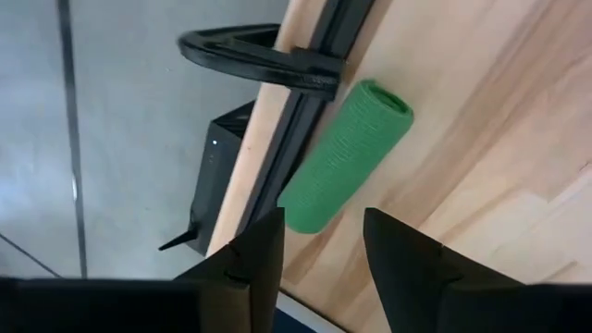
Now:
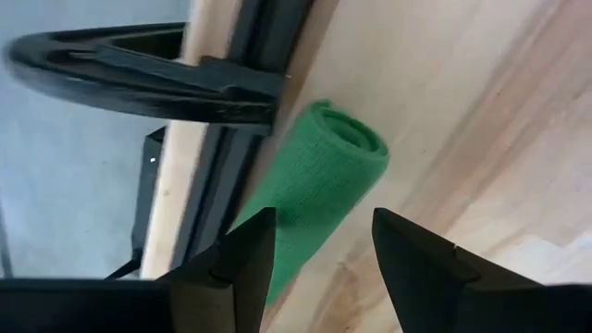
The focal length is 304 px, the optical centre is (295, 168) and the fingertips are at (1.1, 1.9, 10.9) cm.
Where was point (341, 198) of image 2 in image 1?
[377, 147]
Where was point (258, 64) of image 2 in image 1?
[329, 52]
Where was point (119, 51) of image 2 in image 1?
[240, 42]
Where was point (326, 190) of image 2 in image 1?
[366, 140]
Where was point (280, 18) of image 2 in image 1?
[346, 23]
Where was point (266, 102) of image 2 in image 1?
[333, 76]
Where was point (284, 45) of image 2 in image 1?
[346, 41]
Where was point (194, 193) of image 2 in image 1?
[275, 142]
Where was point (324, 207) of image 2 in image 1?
[363, 153]
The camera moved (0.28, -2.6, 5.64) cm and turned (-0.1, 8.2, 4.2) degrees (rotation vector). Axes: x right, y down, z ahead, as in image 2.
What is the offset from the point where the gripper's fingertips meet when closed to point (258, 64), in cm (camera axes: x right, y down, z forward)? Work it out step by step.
Match in image 1: (329, 52)
Lens distortion: small
With the camera's turn undone = (329, 52) rotated by (0.1, -8.2, -4.2) degrees = (277, 51)
Shift in x = 277 − 258 = 19 px
Pixels from centre = 277 − 295 = -18 px
Depth = (focal length × move right − pixels from centre × move ahead) ÷ shift = (304 × 0.28 − (-18) × 5.64) ÷ 19 = (85.12 − (-101.52)) ÷ 19 = 186.64 ÷ 19 = 9.8 cm
Right of the camera = (x − centre x) × depth ÷ focal length = (258 − 295) × 9.8 ÷ 304 = -1.2 cm
Down from the camera = (y − centre y) × depth ÷ focal length = (64 − 168) × 9.8 ÷ 304 = -3.4 cm
From the fingertips = (right, down, depth) − fingertips = (-1.2, -3.4, 9.8) − (1.1, 1.9, 10.9) = (-2.3, -5.3, -1.1) cm
Between the fingers? no
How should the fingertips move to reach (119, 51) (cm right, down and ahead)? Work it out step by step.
Match in image 1: (240, 42)
Lens distortion: small
With the camera's turn undone = (240, 42) rotated by (0.1, -8.2, -4.2) degrees = (184, 43)
Shift in x = 184 − 119 = 65 px
Pixels from centre = 184 − 295 = -111 px
Depth = (focal length × move right − pixels from centre × move ahead) ÷ shift = (304 × 0.28 − (-111) × 5.64) ÷ 65 = (85.12 − (-626.04)) ÷ 65 = 711.16 ÷ 65 = 10.9 cm
Right of the camera = (x − centre x) × depth ÷ focal length = (119 − 295) × 10.9 ÷ 304 = -6.3 cm
Down from the camera = (y − centre y) × depth ÷ focal length = (51 − 168) × 10.9 ÷ 304 = -4.2 cm
From the fingertips = (right, down, depth) − fingertips = (-6.3, -4.2, 10.9) − (1.1, 1.9, 10.9) = (-7.4, -6.1, 0.0) cm
Between the fingers? no
